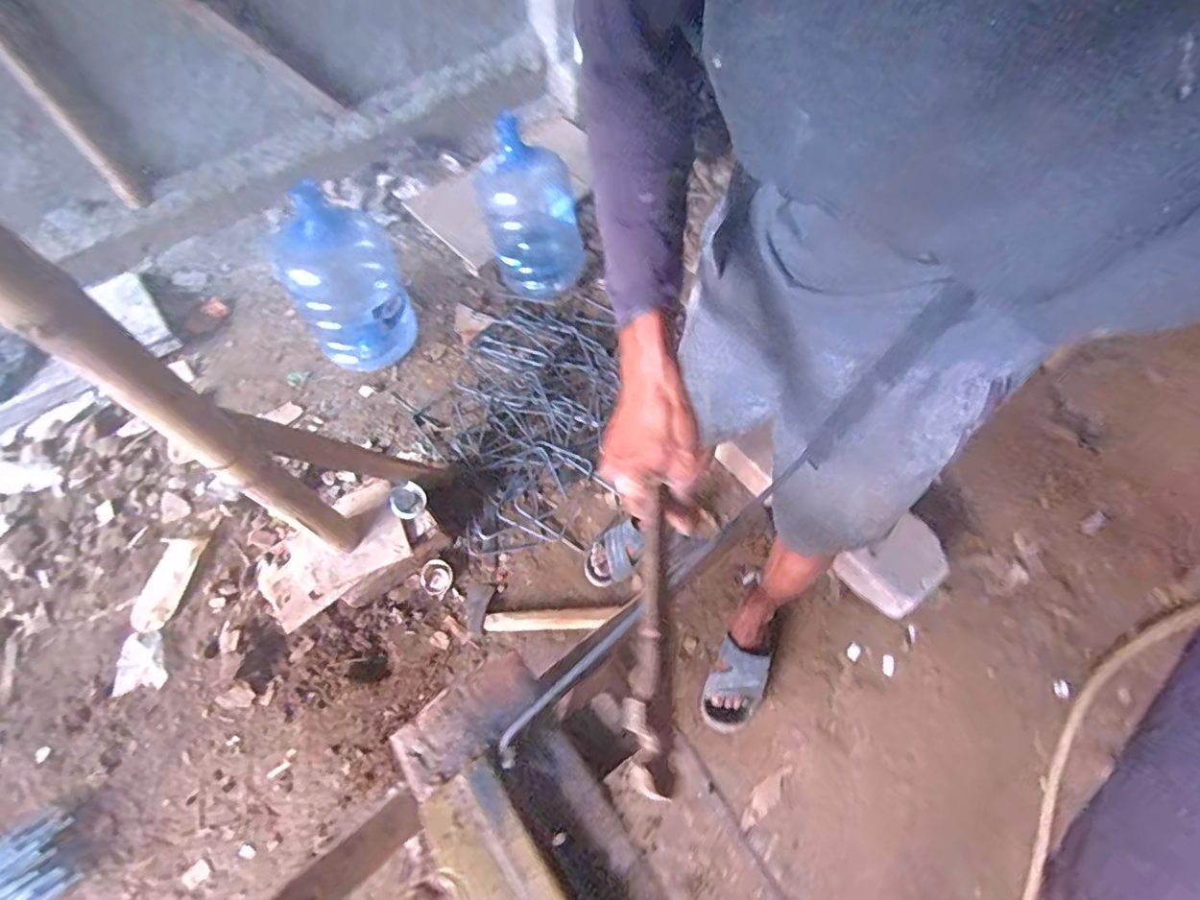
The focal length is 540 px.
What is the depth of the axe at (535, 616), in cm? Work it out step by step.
Opposite edges: (466, 600), (607, 620)
Physical size: about 32.0 cm
Size in pixels = sqrt((607 - 466)^2 + (620 - 600)^2) = 142 px
Depth = focal length * physical size / size in pixels = 540 * 32.0 / 142 = 121.7 cm
